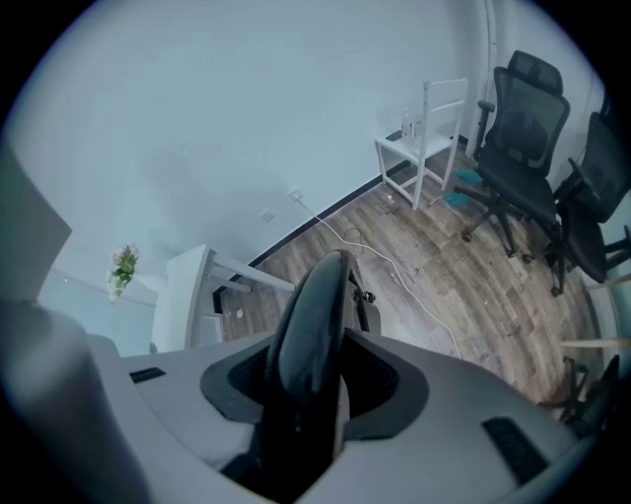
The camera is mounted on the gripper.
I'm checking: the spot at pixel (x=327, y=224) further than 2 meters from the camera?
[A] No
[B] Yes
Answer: A
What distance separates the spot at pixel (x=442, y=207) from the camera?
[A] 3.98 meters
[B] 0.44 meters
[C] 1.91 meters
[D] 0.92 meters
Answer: D
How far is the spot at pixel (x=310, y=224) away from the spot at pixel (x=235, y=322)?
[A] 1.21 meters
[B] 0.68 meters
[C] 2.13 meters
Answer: A
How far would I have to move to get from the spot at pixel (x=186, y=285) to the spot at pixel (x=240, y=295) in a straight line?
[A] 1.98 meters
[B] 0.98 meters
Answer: B
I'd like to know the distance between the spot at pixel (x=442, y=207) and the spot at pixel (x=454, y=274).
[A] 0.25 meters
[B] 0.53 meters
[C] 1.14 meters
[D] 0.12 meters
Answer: B
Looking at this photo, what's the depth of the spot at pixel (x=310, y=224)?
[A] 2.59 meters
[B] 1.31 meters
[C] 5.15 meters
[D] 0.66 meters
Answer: B
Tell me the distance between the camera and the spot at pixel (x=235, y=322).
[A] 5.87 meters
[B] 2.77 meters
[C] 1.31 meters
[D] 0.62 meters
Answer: C
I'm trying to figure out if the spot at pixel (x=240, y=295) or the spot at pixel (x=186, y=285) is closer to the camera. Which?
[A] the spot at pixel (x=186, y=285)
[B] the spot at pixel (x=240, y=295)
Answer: A
